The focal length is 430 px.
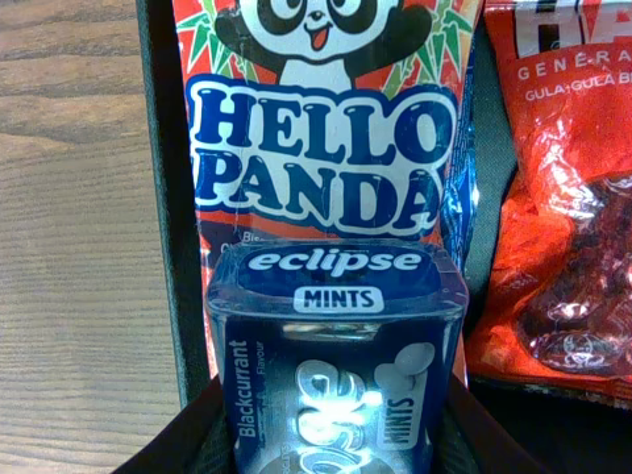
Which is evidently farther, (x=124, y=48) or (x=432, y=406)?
(x=124, y=48)

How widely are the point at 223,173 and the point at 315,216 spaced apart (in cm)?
2.1

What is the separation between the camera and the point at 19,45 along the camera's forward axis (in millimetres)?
183

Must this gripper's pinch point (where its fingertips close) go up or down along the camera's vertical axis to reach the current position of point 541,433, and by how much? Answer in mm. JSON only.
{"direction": "down", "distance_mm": 38}

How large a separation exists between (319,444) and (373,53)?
67 mm

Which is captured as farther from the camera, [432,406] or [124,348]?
[124,348]

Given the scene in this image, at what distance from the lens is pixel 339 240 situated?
0.276ft

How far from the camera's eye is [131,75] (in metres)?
0.177

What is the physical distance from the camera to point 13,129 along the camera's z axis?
19.6 centimetres

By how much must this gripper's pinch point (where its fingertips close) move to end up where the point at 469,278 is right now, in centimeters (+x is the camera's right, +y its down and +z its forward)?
(5.9, -1.7, 7.4)

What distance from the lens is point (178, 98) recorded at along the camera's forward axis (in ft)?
0.303

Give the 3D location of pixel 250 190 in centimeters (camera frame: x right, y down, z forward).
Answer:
(-1.3, -0.9, 8.7)

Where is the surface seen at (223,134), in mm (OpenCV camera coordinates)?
(-18, -20, 85)

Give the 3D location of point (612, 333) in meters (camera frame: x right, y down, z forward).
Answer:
(0.091, 0.030, 0.126)

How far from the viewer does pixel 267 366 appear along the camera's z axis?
0.064m

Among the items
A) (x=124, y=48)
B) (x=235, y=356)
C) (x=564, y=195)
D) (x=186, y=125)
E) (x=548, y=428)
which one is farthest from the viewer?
(x=124, y=48)

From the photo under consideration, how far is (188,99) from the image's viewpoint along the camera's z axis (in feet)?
0.282

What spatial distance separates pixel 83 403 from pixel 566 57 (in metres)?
0.272

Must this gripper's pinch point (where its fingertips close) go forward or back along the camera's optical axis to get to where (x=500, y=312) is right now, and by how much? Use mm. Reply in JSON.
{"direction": "forward", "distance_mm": 57}

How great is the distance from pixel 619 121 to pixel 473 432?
0.092m

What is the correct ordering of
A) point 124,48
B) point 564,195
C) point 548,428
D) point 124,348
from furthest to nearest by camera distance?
point 124,348, point 124,48, point 548,428, point 564,195

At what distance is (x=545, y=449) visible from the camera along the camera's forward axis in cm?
14.6

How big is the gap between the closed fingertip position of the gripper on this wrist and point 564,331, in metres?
0.087

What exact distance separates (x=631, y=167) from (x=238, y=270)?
4.22 inches

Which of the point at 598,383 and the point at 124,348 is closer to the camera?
the point at 598,383

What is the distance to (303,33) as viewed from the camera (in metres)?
0.077

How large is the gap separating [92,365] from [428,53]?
0.754ft
